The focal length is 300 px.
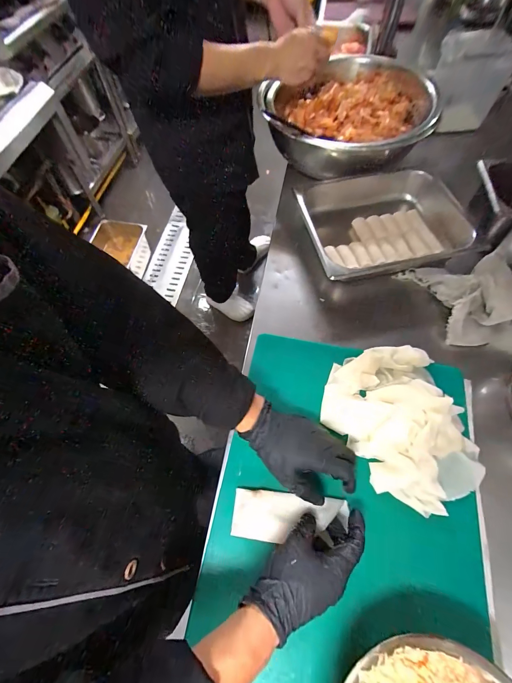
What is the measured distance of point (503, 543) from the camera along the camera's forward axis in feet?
1.688

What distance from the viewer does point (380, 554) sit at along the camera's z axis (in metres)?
0.384

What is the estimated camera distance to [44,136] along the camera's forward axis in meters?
1.418

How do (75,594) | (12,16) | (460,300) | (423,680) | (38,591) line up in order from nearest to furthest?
(38,591)
(75,594)
(423,680)
(460,300)
(12,16)

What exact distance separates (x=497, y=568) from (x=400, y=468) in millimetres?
318

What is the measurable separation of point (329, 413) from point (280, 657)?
0.957ft

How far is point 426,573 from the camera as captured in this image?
1.222 ft

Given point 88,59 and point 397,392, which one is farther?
point 88,59

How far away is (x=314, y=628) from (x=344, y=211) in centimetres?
74.8

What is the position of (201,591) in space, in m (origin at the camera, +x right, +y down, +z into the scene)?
(-0.066, 0.300, 0.358)

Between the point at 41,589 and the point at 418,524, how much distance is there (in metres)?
0.414

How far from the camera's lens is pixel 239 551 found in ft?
1.260

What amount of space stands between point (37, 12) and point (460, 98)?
6.403ft

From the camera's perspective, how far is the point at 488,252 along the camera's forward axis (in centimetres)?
55.5

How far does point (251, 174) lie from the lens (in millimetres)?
912

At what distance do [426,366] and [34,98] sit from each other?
1883mm

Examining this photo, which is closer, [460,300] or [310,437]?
[310,437]

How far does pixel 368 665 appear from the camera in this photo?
287 millimetres

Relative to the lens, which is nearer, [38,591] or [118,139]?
[38,591]

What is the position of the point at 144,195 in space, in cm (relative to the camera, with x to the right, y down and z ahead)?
(-86.8, -113.2, 231.1)

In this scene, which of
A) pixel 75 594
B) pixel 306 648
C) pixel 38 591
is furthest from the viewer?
pixel 306 648

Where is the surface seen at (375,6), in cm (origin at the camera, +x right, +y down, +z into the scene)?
(52.8, -148.2, 131.8)

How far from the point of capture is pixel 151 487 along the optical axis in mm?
319
